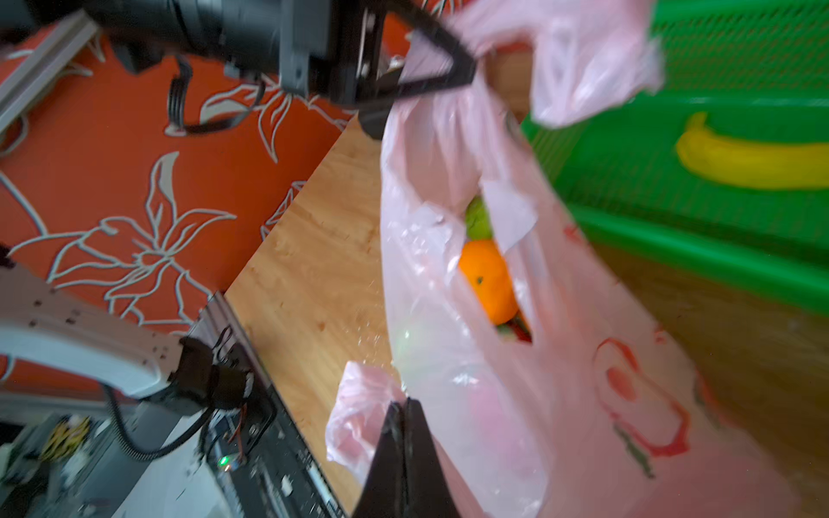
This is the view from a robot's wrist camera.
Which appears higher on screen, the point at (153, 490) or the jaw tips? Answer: the jaw tips
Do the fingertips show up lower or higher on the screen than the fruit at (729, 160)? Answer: lower
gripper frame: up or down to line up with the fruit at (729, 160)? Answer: up
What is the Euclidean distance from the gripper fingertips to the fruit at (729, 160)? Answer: 39.3 cm
